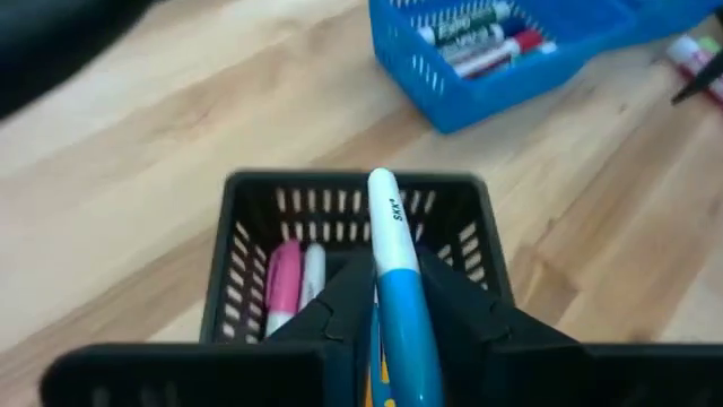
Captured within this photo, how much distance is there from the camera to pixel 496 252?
5.83 inches

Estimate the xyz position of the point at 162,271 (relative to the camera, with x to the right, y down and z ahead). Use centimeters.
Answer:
(-10.3, 3.3, 18.6)

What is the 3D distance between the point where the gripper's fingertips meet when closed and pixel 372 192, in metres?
0.03

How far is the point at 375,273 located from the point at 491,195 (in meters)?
0.16

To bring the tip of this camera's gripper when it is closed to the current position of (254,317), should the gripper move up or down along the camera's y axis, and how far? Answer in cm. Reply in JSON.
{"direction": "down", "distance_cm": 3.0}

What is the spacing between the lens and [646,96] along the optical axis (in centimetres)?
28.9

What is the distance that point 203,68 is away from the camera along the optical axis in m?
0.26

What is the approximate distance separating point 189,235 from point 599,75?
32.8cm

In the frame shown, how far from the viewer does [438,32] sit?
10.70 inches

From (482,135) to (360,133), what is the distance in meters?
0.09

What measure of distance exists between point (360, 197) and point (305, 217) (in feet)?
0.10

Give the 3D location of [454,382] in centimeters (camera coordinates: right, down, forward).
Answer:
(1.8, 3.5, 7.3)

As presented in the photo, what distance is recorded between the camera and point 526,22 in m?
0.29

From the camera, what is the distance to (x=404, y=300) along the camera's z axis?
0.09m

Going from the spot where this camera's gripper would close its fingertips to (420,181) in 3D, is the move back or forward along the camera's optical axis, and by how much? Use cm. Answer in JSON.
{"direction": "forward", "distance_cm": 5.1}

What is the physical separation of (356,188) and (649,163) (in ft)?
0.74

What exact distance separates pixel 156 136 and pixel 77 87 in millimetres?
69

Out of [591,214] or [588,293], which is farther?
[591,214]

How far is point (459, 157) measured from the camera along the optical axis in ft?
0.79

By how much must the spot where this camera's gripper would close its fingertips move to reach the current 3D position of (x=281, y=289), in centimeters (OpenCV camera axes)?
(-4.7, 1.9, 5.7)

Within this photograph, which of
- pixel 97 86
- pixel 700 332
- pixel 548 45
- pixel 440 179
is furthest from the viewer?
pixel 548 45

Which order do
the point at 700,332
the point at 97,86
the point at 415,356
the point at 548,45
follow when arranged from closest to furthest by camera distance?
the point at 415,356, the point at 700,332, the point at 97,86, the point at 548,45

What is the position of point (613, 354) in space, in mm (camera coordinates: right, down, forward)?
(24, 14, 35)

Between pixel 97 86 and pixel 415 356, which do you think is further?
pixel 97 86

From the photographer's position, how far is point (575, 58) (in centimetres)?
23.8

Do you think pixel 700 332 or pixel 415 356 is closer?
pixel 415 356

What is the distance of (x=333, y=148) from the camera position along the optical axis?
23.4 centimetres
